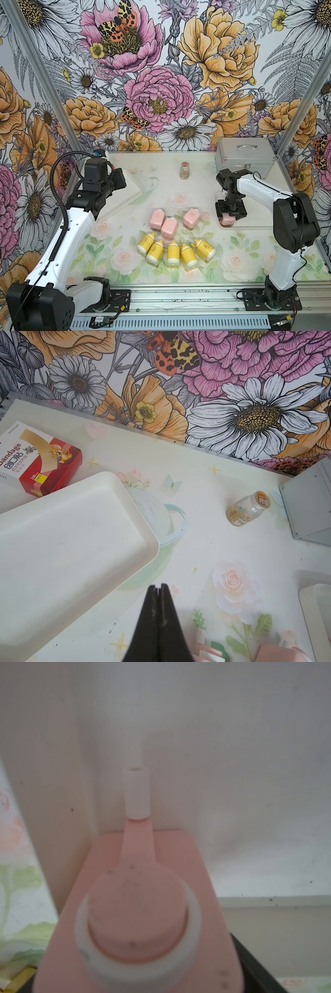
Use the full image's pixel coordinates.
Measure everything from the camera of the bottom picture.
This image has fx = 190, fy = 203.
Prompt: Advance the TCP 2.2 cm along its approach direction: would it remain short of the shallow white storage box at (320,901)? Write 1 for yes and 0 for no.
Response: 1

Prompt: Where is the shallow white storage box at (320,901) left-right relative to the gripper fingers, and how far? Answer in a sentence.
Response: Taken left-right from the claw, the shallow white storage box at (320,901) is located 13.1 cm right.

